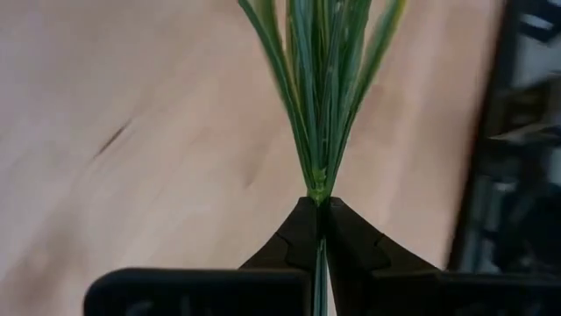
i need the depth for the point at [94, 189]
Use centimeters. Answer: Depth: 16.9 cm.
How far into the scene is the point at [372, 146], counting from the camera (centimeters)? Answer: It's about 21.4 cm away.
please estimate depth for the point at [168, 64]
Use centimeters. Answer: The point at [168, 64] sits about 20.2 cm away.
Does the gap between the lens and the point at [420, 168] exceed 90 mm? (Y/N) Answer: Y
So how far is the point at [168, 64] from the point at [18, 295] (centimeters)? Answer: Looks like 16.0 cm.
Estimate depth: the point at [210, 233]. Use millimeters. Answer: Around 174 mm.
